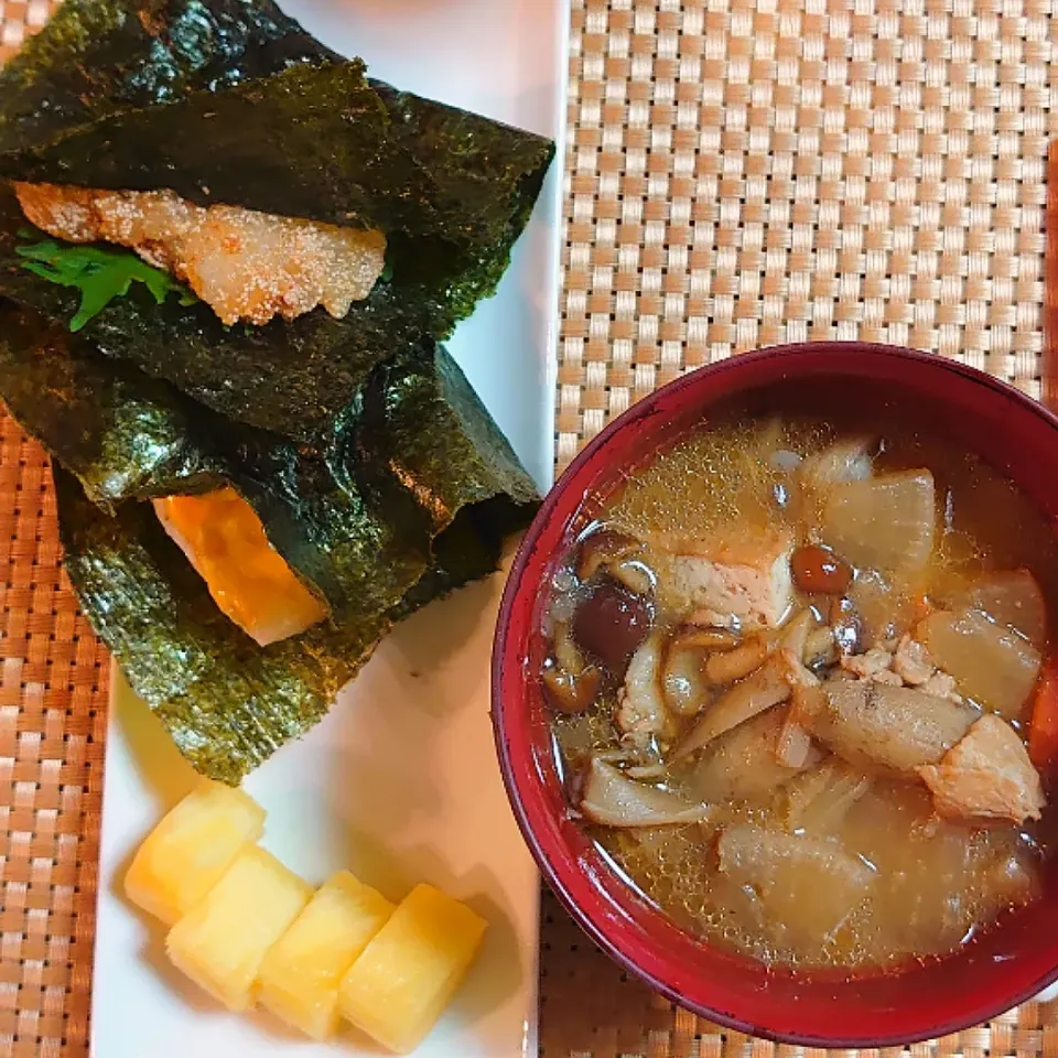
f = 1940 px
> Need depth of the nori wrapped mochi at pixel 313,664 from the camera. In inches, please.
15.8
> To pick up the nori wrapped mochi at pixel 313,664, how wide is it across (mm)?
91
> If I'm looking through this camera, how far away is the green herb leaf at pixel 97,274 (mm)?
381
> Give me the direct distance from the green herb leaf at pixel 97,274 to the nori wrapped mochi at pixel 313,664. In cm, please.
9.0
